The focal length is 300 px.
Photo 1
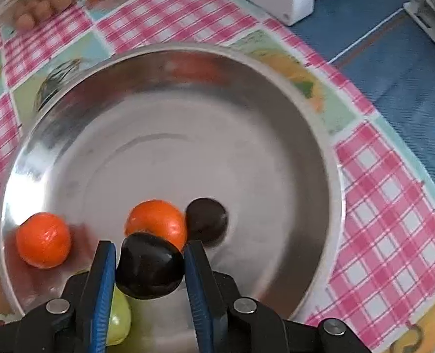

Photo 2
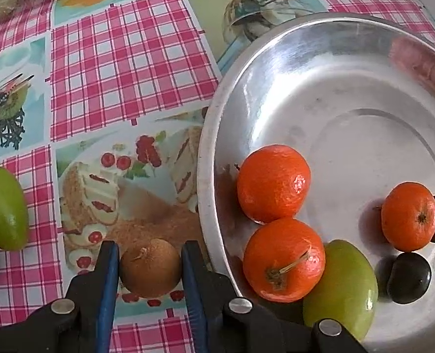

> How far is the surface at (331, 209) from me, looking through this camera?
Approximately 16.4 centimeters.
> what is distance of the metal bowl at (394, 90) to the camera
Approximately 18.7 centimeters.
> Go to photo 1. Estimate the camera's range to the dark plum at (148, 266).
Approximately 11.0 centimeters.
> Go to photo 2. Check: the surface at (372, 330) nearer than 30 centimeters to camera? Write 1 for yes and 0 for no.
1
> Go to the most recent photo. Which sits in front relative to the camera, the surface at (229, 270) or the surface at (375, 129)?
The surface at (229, 270).
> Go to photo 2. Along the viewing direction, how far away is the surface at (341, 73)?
Approximately 19.0 centimeters.
